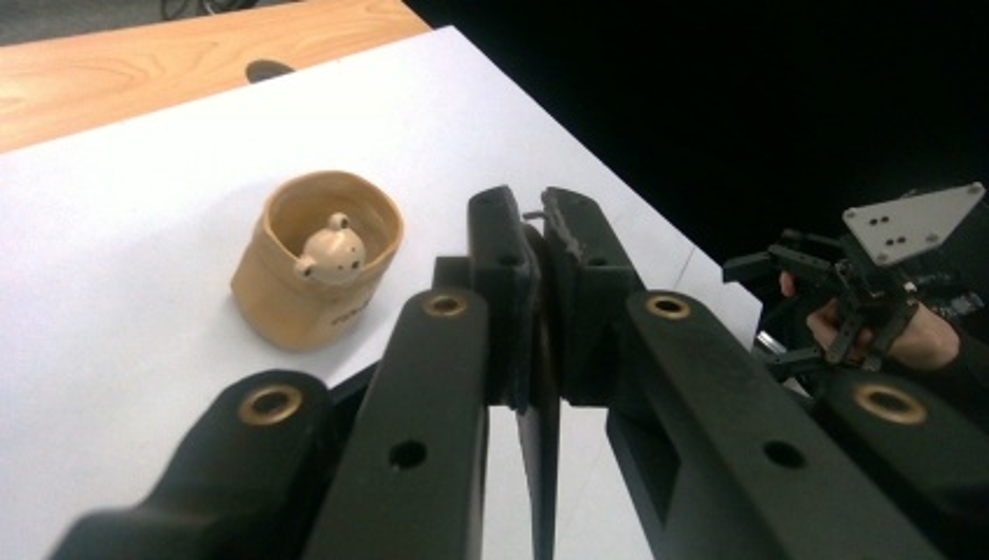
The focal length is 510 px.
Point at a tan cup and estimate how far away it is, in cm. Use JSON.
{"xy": [299, 309], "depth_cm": 26.5}
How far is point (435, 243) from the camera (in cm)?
40.3
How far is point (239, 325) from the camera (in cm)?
29.4
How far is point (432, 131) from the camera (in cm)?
47.9
